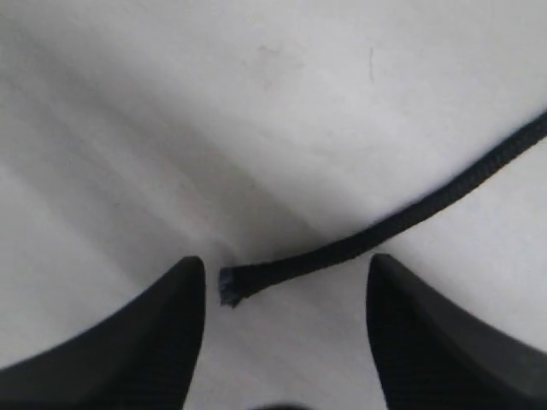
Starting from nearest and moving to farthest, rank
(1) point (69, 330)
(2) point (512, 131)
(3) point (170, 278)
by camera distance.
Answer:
1. (3) point (170, 278)
2. (2) point (512, 131)
3. (1) point (69, 330)

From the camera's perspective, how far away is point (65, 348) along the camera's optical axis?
2.70 inches

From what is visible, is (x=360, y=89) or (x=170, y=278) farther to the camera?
(x=360, y=89)

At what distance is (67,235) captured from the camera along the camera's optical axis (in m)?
0.16

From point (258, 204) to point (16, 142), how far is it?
9.7 centimetres

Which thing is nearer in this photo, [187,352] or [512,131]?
[187,352]

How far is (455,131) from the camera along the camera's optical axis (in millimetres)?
145

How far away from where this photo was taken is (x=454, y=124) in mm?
145

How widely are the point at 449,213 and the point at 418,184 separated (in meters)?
0.01

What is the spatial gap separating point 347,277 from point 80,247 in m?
0.10

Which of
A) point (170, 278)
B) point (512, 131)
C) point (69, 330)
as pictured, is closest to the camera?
point (170, 278)

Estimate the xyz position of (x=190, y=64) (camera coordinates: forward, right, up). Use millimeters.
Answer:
(155, -30, 46)

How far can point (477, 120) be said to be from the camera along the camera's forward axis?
0.14 meters

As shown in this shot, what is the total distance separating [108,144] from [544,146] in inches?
6.02

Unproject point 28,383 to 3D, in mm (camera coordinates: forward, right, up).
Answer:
(55, -32, -25)

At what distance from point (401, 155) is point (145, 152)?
93 millimetres

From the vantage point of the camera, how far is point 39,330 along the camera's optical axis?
0.17 m

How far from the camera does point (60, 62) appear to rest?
6.31 inches

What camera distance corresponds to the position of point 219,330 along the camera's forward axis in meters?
0.16

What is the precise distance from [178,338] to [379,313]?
0.161 ft

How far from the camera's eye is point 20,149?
0.537 ft

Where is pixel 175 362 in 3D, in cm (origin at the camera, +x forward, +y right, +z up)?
(9.0, -2.1, -3.7)

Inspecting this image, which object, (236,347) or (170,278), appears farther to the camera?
(236,347)
